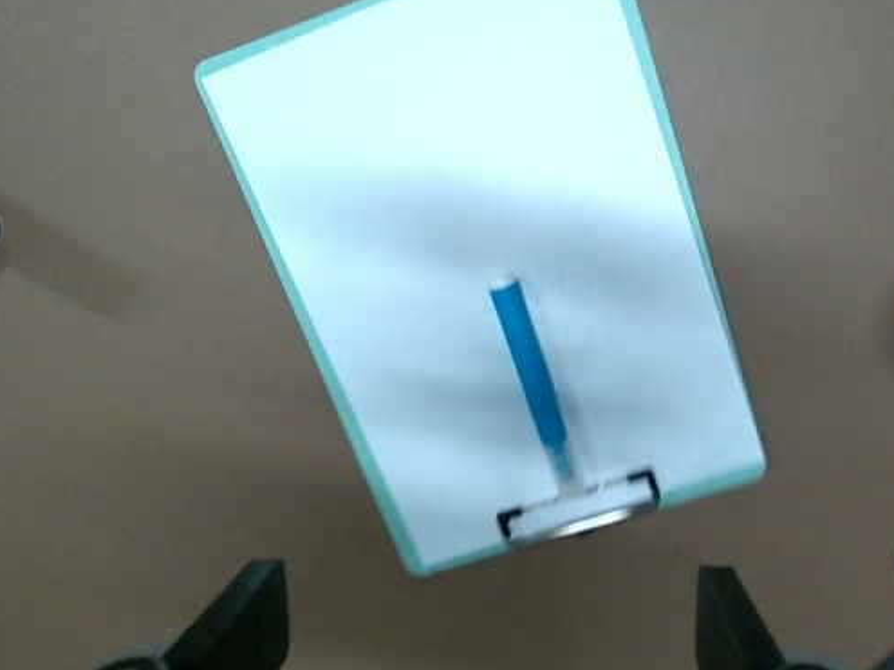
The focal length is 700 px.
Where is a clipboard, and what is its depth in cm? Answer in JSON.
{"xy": [457, 130], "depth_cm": 35.8}
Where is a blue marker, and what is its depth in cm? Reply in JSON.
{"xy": [510, 302], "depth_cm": 36.7}
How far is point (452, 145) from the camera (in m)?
0.36
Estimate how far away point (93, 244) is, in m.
0.38
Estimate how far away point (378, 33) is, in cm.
34.7
